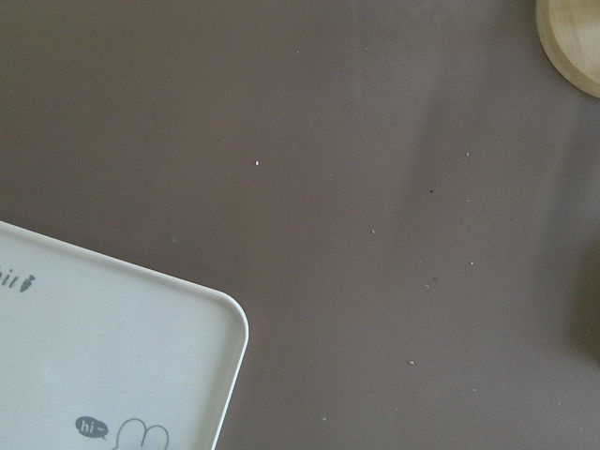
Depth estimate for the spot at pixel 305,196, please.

About 36.7 cm from the camera.

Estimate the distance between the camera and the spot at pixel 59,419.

Close to 35.9 cm.

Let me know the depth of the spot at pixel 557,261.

Roughly 35.7 cm.

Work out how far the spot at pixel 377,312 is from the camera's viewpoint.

About 35.9 cm.

